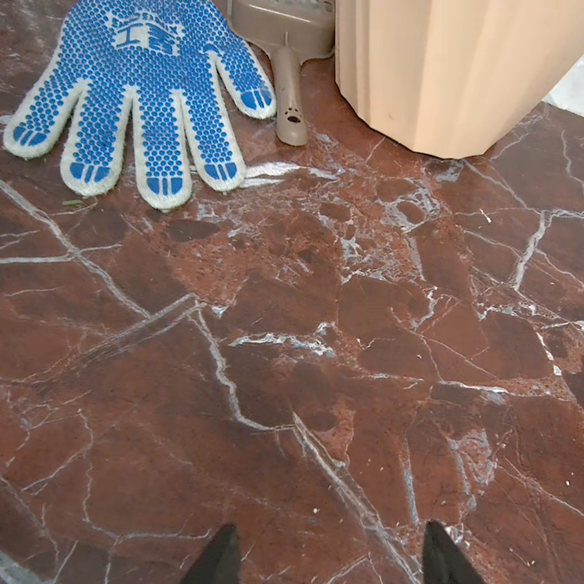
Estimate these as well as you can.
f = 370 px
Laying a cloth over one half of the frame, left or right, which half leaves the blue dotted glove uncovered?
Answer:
right
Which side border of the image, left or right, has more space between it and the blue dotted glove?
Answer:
right
